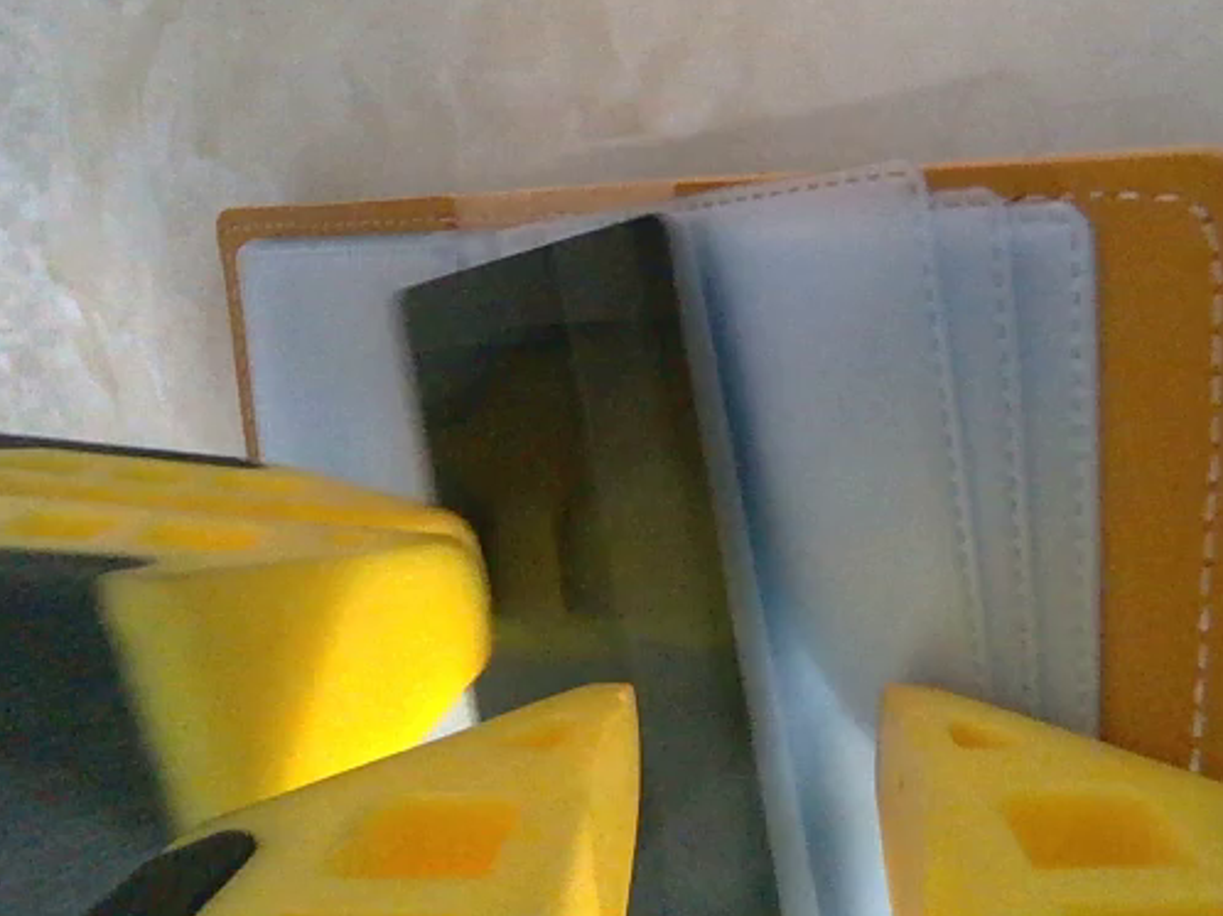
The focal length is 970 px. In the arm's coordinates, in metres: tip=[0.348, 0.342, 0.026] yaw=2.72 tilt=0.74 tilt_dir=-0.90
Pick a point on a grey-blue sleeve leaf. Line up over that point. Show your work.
Grey-blue sleeve leaf: pixel (831, 507)
Going straight down, the gripper lands at: (798, 711)
Error right in the image ≈ 0.004 m
Error up in the image ≈ 0.023 m
Image right, in the arm's axes = (cos(yaw), sin(yaw)) = (cos(2.72), sin(2.72)) = (-0.912, 0.409)
Image up, in the arm's axes = (-sin(yaw), cos(yaw)) = (-0.409, -0.912)
Move = error right × image right + error up × image up = 0.004 × (-0.912, 0.409) + 0.023 × (-0.409, -0.912) = (-0.013, -0.019) m
New position = tip + move = (0.348, 0.342) + (-0.013, -0.019) = (0.335, 0.323) m
Length of the move = √((-0.013)² + (-0.019)²) = 0.023 m
Already lined up (within 0.02 m)? 0.023 ≥ 0.02, so no
